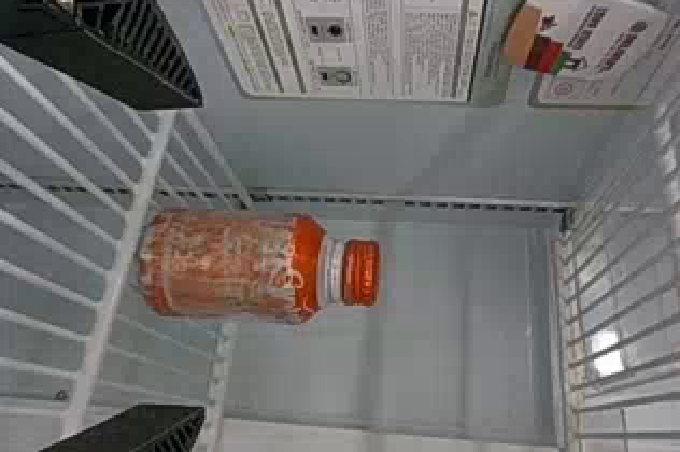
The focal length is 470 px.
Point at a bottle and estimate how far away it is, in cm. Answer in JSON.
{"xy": [229, 263], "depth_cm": 24.4}
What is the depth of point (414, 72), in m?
0.267
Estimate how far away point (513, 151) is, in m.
0.329
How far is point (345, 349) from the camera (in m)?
0.408
